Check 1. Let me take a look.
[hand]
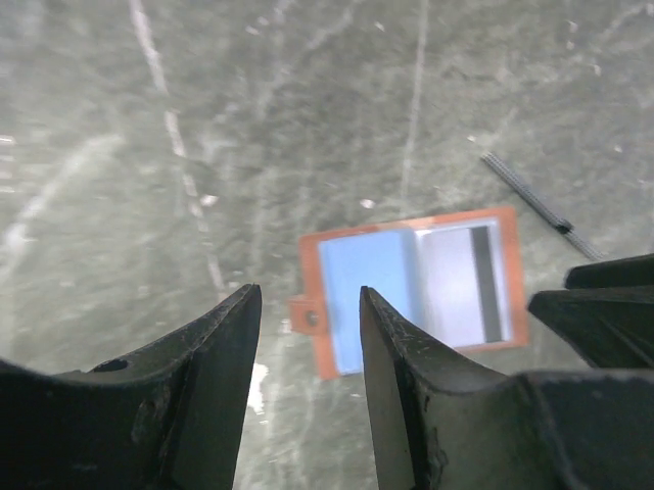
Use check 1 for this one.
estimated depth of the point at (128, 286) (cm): 26
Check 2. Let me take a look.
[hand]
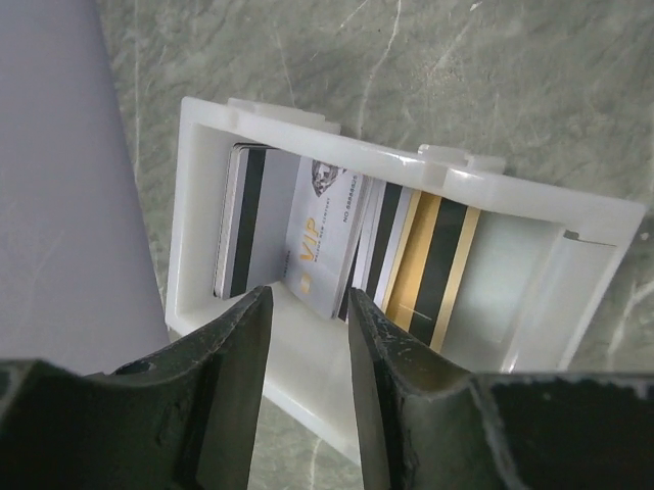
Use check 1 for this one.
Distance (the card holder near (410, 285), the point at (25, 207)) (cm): 26
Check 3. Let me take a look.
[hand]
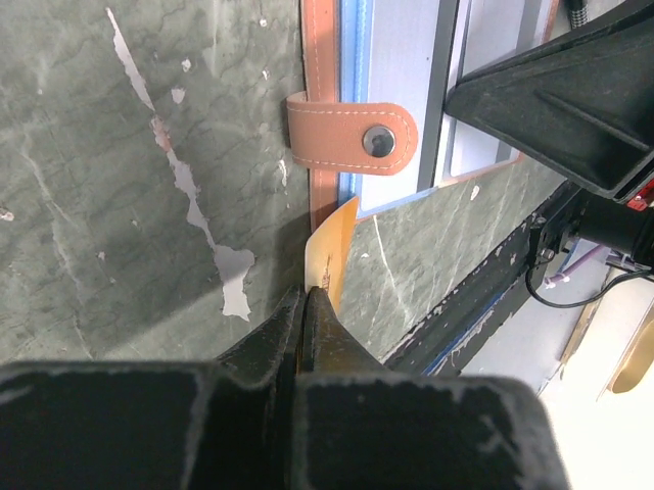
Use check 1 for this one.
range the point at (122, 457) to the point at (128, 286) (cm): 23
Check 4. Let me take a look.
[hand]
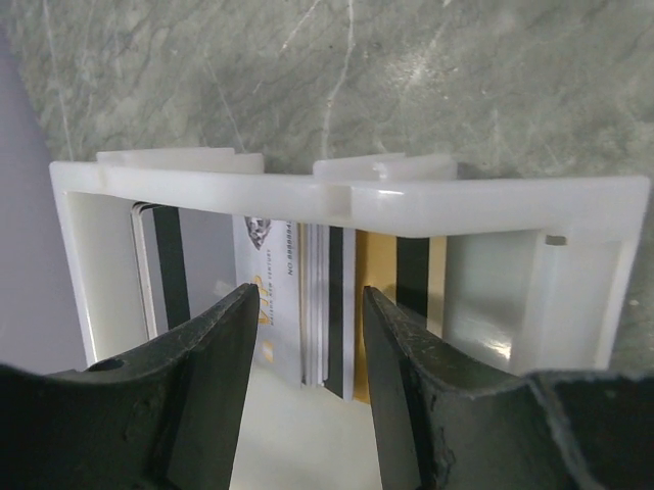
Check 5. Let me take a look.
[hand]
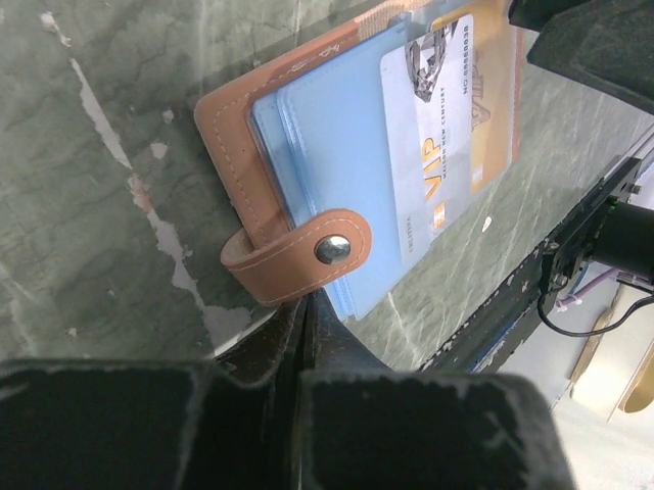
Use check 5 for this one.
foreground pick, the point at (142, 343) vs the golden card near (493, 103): point at (142, 343)
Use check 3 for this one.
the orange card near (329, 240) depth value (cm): 15
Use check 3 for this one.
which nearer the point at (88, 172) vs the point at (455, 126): point at (88, 172)
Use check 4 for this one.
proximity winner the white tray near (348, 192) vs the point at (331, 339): white tray near (348, 192)
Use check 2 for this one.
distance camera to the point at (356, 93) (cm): 22
